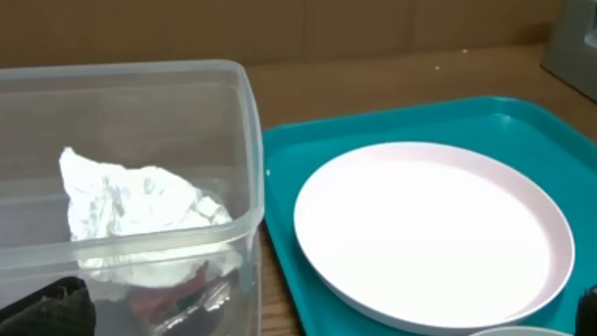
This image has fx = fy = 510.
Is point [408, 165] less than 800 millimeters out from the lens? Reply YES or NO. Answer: YES.
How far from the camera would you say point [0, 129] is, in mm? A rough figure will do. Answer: About 359 millimeters.
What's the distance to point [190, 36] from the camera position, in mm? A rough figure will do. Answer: About 583 millimeters.
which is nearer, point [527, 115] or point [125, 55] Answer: Point [527, 115].
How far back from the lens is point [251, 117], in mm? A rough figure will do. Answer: About 292 millimeters.
